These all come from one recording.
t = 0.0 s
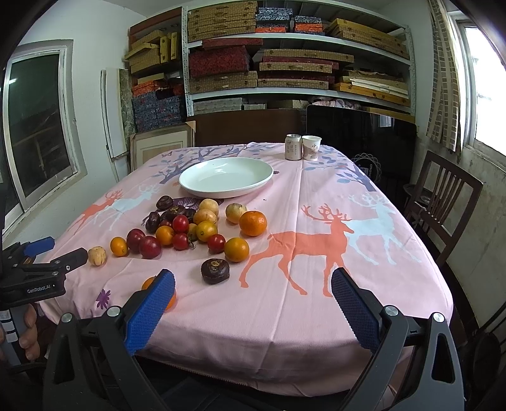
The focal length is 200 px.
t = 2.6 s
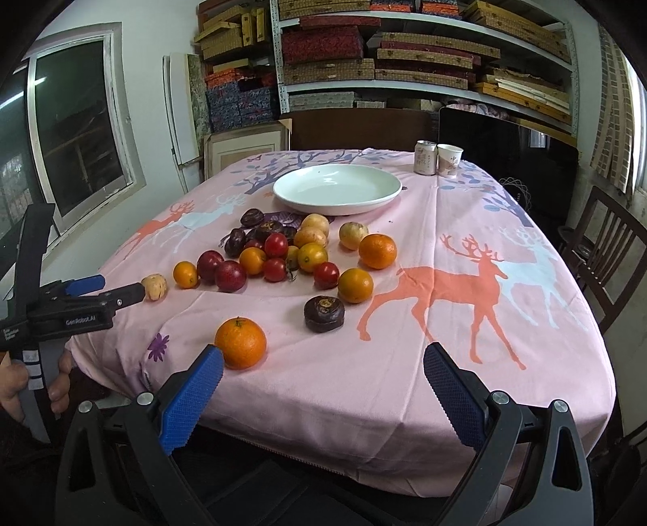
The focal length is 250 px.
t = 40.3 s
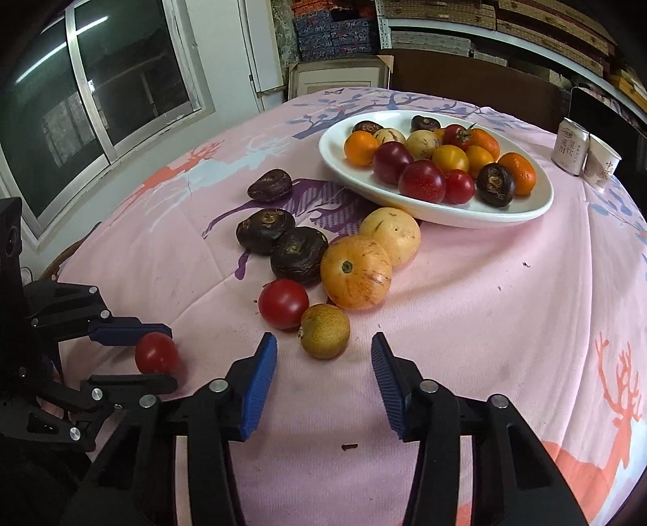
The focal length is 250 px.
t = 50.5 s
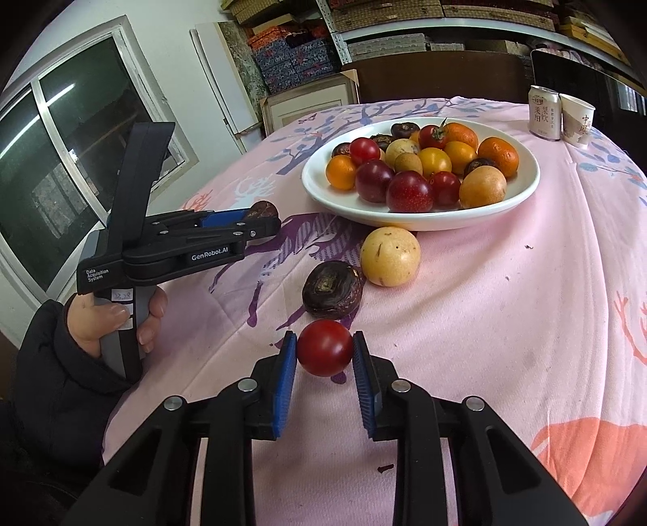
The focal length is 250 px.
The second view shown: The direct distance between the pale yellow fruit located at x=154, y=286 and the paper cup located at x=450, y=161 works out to 692 mm.
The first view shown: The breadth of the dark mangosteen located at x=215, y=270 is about 40 mm.
